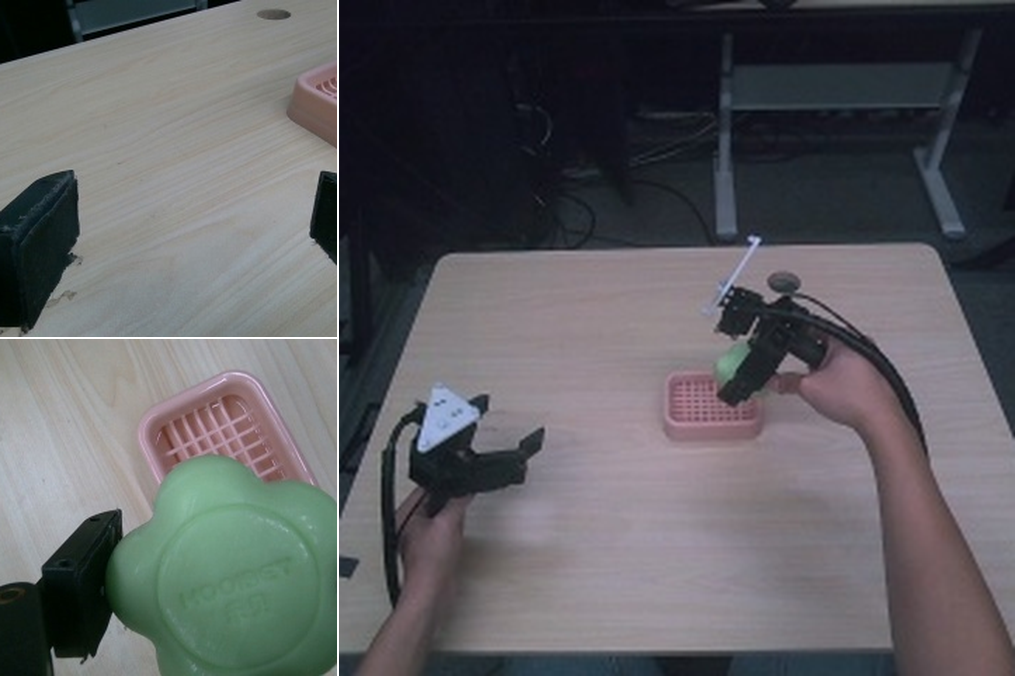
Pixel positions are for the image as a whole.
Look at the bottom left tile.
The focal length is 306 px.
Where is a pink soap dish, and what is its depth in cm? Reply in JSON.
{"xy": [222, 435], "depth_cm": 20.1}
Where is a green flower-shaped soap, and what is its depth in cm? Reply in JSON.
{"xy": [229, 582], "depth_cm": 6.8}
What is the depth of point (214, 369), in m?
0.220
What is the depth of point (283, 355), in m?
0.220
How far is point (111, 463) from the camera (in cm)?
21.6
